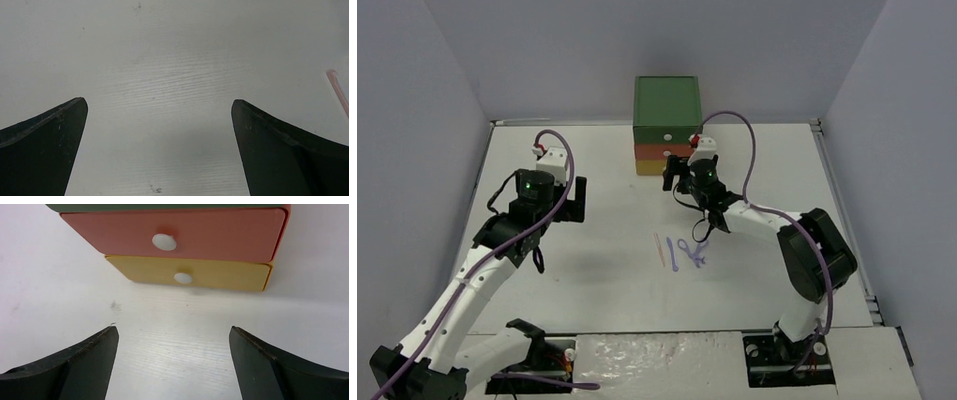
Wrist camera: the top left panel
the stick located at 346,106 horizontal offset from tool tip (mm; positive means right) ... 250
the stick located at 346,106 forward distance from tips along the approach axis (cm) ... 10.1
